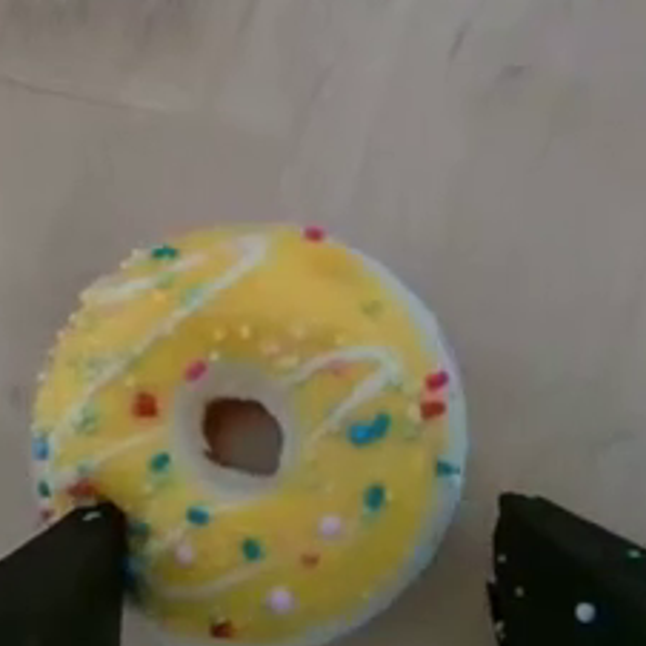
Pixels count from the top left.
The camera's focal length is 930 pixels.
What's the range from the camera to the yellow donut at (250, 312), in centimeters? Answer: 10.1 centimeters
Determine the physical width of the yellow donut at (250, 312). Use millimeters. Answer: 48 millimeters
